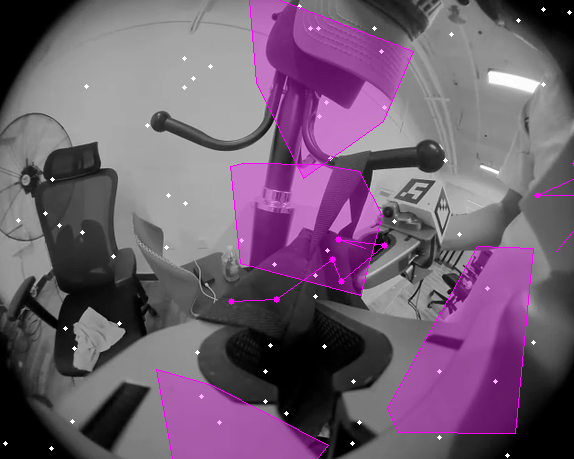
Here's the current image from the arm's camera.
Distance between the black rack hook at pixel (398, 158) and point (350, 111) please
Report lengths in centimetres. 163.7 centimetres
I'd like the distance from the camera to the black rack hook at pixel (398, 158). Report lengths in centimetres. 7.3 centimetres
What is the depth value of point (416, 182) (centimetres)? 17.0 centimetres
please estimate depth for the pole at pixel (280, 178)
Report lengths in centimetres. 14.0 centimetres
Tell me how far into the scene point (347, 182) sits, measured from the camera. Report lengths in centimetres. 10.8 centimetres
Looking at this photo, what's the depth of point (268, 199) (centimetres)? 14.7 centimetres
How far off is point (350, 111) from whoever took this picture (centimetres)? 107.4 centimetres
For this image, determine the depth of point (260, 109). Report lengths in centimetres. 78.9 centimetres
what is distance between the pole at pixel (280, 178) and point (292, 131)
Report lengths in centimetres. 5.0 centimetres
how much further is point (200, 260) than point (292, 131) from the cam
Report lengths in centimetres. 66.0 centimetres
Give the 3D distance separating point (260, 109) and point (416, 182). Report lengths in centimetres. 107.2 centimetres
